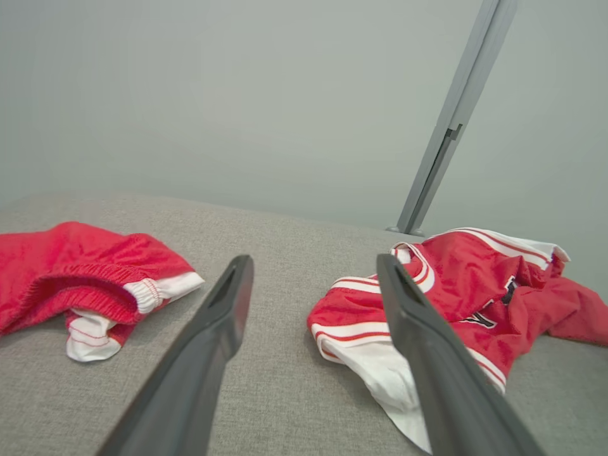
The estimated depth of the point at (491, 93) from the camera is 62.1 centimeters.
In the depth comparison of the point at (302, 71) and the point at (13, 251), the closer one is the point at (13, 251).
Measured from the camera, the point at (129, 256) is 23.2 centimeters away.
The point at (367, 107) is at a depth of 62.8 centimeters.
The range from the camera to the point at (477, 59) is 59.2 centimeters.
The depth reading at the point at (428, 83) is 60.7 centimeters.
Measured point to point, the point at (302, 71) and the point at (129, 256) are 49.7 centimeters apart.
